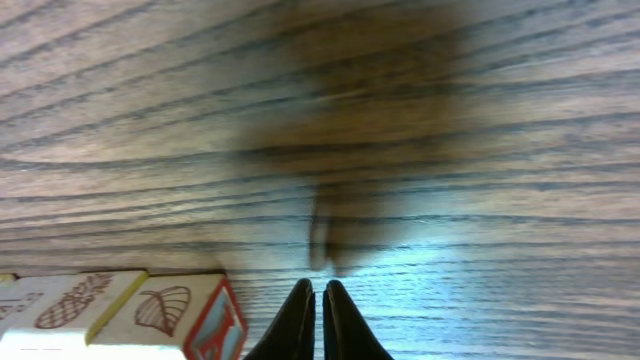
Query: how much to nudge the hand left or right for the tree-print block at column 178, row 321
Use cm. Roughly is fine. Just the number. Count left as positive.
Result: 4
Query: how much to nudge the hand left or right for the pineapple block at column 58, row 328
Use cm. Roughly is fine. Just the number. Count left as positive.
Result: 8
